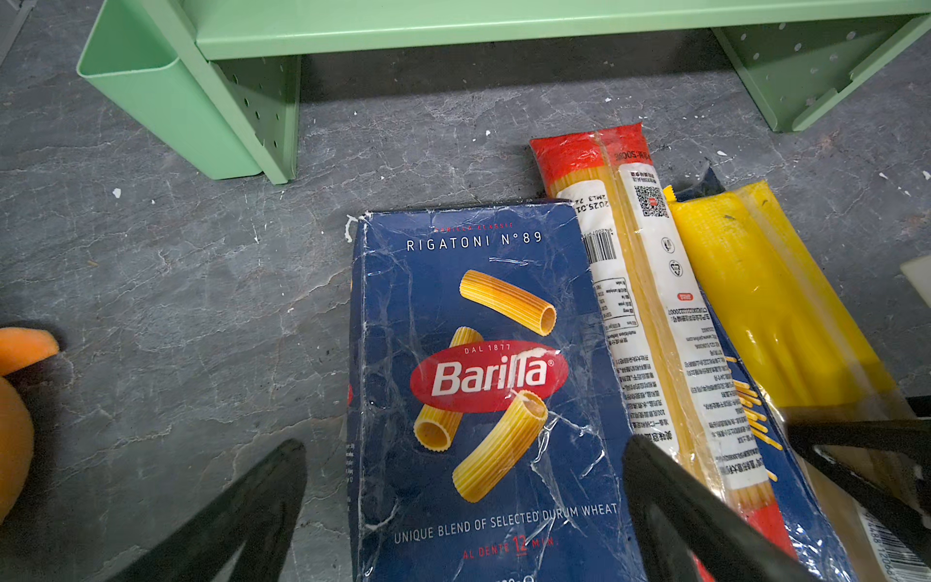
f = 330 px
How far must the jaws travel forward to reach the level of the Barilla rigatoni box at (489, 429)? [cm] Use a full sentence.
The axial distance from the jaws to the Barilla rigatoni box at (489, 429) is 5.9 cm.
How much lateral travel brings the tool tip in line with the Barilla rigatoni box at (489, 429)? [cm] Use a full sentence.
The TCP must translate sideways to align with the Barilla rigatoni box at (489, 429), by 1.5 cm right.
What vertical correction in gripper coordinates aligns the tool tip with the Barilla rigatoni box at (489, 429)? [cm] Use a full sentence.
The gripper's vertical error to the Barilla rigatoni box at (489, 429), expressed in its own frame, is 5.7 cm down.
